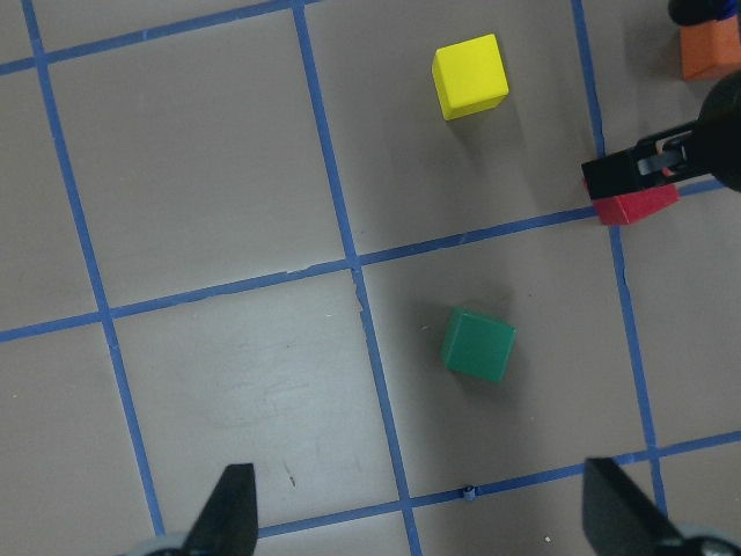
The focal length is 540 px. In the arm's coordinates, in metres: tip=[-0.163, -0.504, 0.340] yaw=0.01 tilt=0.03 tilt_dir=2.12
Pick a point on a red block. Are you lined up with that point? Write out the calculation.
Red block: at (631, 207)
Going straight down, the gripper lands at: (393, 312)
Gap right in the picture ~ 0.196 m
Gap up in the picture ~ 0.094 m
Picture right, in the arm's axes = (cos(yaw), sin(yaw)) = (cos(0.01), sin(0.01)) = (1.000, 0.010)
Picture up, in the arm's axes = (-sin(yaw), cos(yaw)) = (-0.010, 1.000)
Move = gap right * picture right + gap up * picture up = 0.196 * (1.000, 0.010) + 0.094 * (-0.010, 1.000) = (0.195, 0.096) m
Target = tip + move = (-0.163, -0.504) + (0.195, 0.096) = (0.032, -0.408) m
Length of the move = sqrt(0.195**2 + 0.096**2) = 0.217 m
Lined up (within 0.02 m)? 0.217 >= 0.02, so no
